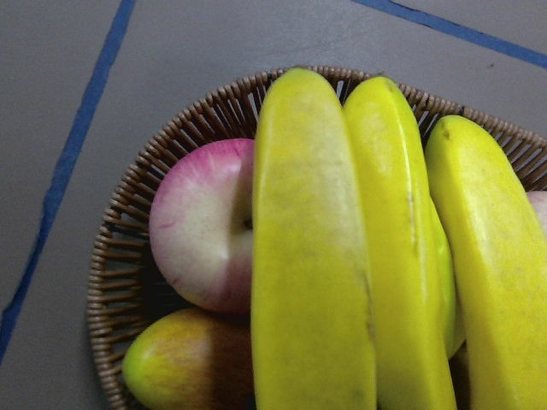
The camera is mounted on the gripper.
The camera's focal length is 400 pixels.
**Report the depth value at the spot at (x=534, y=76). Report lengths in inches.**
roughly 11.0 inches

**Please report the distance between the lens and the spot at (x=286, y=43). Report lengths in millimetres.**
roughly 259 millimetres

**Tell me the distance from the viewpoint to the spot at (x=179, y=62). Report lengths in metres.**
roughly 0.250 metres

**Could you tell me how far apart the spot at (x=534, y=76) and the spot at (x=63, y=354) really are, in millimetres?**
roughly 354 millimetres

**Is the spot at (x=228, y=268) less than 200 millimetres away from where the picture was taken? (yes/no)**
yes

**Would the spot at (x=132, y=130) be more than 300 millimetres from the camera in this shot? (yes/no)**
no

